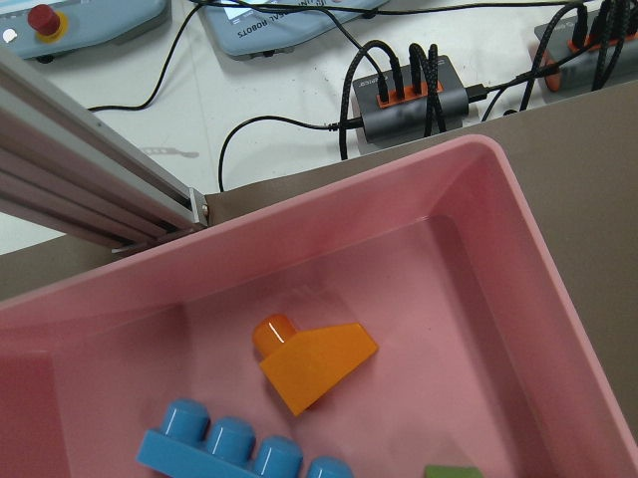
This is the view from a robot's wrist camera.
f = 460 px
> Distance from camera to point [103, 156]: does it exceed 12 cm? (yes/no)
yes
> Tell me which of point [6, 296] and point [427, 341] is more distant from the lens.
Point [6, 296].
> What's the depth of point [366, 70] in this frame? Roughly is fine.
Somewhere near 46 cm.
> what depth is point [471, 183] at
Roughly is fine.
I'd estimate 25 cm.
